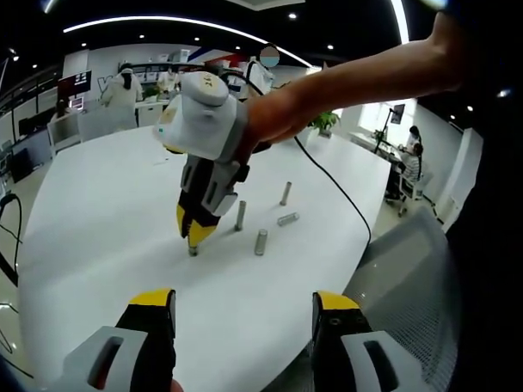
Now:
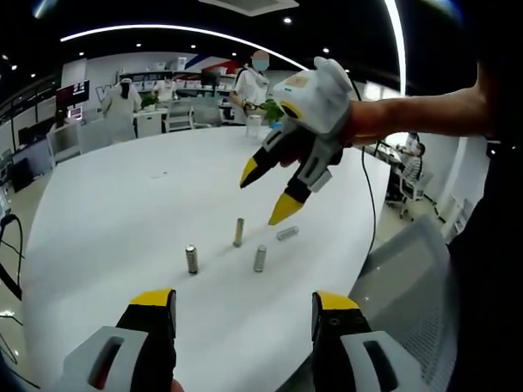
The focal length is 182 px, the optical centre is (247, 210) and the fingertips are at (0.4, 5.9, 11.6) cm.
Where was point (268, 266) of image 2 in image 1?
[268, 250]
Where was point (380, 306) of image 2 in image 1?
[377, 295]
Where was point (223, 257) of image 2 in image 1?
[224, 240]
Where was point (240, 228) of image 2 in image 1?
[242, 212]
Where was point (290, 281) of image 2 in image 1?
[290, 266]
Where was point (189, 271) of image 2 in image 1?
[190, 253]
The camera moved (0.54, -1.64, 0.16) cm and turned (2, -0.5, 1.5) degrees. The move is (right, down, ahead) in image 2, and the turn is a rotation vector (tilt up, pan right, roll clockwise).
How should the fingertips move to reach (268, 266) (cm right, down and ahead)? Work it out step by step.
Same point in image 1: (268, 250)
Lens distortion: small
Without the rotation = (268, 250) rotated by (-2, 0.5, -1.5) degrees = (271, 256)
Disparity in y = 256 - 266 = -10 px
Pixels from centre = 256 - 210 = 46 px
Depth = (focal length × move down - pixels from centre × move ahead) / disparity = (182 × (-1.64) - 46 × 0.16) / (-10) = (-298.48 - 7.36) / (-10) = -305.84 / (-10) = 30.6 cm
Right of the camera ≈ 3.6 cm
Down from the camera ≈ 9.8 cm
Offset = (right, down, depth) - fingertips = (3.6, 9.8, 30.6) - (0.4, 5.9, 11.6) = (3.2, 3.9, 19.0) cm
If I closed now, would that point be between the fingertips? no
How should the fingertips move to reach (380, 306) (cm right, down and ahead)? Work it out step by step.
Same point in image 1: (377, 295)
Lens distortion: too large to triangulate
Depth ≈ 21.5 cm
Right of the camera ≈ 22.7 cm
Down from the camera ≈ 16.4 cm
Offset = (right, down, depth) - fingertips = (22.7, 16.4, 21.5) - (0.4, 5.9, 11.6) = (22.3, 10.5, 9.9) cm
If I closed now, would that point be between the fingertips? no
